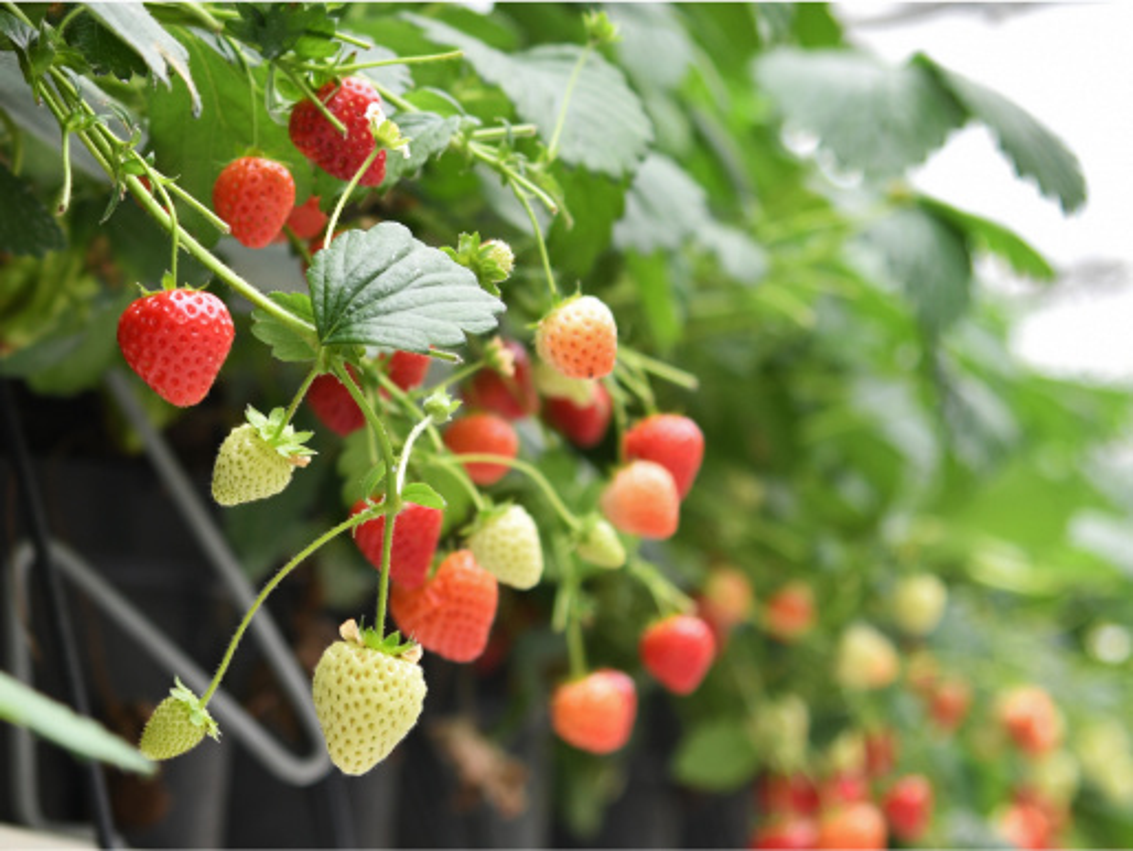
Q1. I'd like to know the width of the ripe red strawberry seen at x=177, y=342. I need it in millimetres. Roughly is fine. Write numbers in words.
A1. Thirty-one millimetres.

Q2. The length of the strawberry calyx seen at x=281, y=435 is what? I need it in millimetres. Roughly is fine. Write numbers in words.
A2. Twenty-one millimetres.

Q3. how wide the green strawberry seen at x=367, y=697 is? I need it in millimetres. Roughly is fine. Write numbers in words.
A3. Twenty-eight millimetres.

Q4. How wide must the gripper open to fit around the green stem seen at x=389, y=492? I need it in millimetres. Roughly is fine. Write numbers in words.
A4. Two millimetres.

